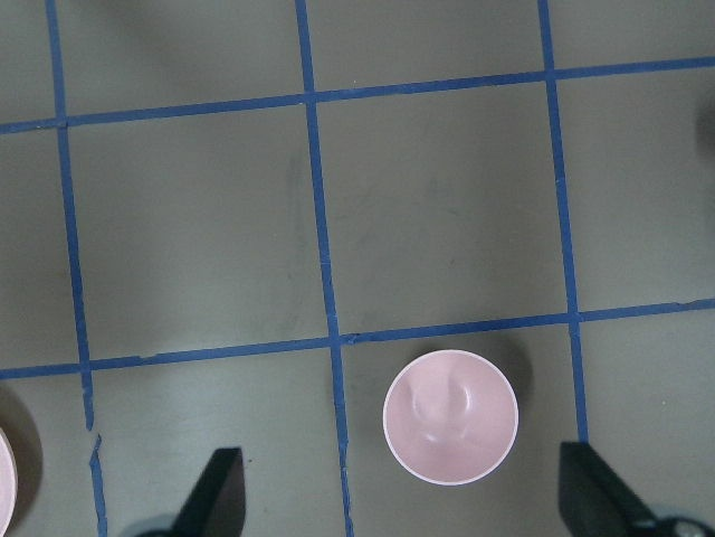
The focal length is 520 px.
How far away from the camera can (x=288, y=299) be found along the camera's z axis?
50.3 cm

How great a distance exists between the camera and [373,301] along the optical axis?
505 mm

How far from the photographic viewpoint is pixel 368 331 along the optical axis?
0.51 metres

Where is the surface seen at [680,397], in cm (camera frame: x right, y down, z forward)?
(31.8, 12.6, 51.0)

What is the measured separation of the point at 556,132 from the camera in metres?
0.50

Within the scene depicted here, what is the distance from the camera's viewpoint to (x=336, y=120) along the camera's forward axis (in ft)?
1.64

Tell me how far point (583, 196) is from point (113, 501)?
547mm

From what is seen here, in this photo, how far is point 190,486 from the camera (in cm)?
50.6

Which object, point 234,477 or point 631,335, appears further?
point 631,335

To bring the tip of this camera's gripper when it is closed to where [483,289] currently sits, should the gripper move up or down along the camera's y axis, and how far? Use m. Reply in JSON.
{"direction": "up", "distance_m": 0.039}

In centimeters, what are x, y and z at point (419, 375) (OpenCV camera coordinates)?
(5.8, 10.1, 49.9)

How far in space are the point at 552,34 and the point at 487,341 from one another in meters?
0.30

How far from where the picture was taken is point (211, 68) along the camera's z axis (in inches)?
19.59

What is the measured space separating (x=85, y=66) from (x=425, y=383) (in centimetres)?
44.7

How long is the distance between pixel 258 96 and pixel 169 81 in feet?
0.28

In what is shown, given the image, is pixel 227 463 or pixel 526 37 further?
pixel 526 37

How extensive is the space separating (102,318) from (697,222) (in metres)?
0.59

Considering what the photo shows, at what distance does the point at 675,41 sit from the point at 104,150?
0.56m

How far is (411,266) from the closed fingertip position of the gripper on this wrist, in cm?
35.2

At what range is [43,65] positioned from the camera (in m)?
0.50

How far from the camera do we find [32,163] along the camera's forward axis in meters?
0.50

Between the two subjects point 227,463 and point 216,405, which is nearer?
point 227,463

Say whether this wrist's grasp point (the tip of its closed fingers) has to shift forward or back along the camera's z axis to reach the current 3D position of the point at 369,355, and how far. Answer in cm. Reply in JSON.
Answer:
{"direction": "forward", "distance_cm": 34.6}

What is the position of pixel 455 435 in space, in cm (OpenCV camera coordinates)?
(9.3, 16.0, 50.1)

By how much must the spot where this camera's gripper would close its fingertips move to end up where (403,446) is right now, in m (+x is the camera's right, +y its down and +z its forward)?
(0.029, 0.105, 0.319)
